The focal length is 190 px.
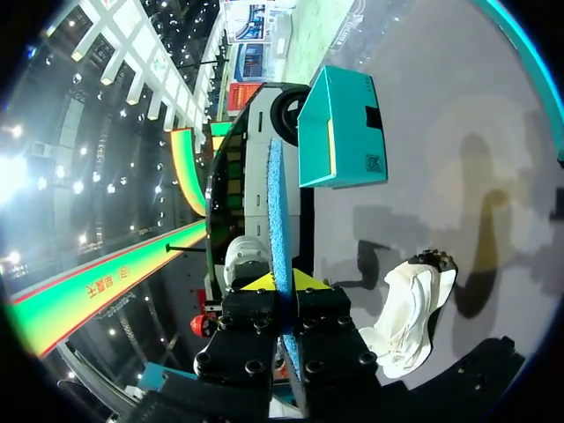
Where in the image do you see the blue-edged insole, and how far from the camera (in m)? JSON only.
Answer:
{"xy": [278, 211], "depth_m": 0.092}

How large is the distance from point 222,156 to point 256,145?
526 millimetres

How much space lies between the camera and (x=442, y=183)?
0.759 feet

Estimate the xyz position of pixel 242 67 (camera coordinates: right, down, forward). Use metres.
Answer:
(-1.663, -5.205, 5.673)

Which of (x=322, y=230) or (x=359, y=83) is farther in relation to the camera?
(x=322, y=230)

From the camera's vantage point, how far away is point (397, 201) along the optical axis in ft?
1.198

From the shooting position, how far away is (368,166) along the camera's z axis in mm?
387

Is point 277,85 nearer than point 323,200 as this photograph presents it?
No

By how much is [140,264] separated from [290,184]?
5.657m

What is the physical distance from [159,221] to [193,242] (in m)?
1.571

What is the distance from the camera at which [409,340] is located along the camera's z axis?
18.4 centimetres

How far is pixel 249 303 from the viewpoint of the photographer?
0.261 ft

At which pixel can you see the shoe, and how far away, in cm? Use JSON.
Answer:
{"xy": [410, 308], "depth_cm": 19.1}

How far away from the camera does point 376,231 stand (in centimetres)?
44.6

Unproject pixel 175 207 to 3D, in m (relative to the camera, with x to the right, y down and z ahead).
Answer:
(-4.372, 0.181, 6.509)

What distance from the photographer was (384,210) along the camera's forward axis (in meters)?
0.411

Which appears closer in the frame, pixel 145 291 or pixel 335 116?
pixel 335 116

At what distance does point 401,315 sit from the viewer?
201 mm

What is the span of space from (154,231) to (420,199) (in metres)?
7.293
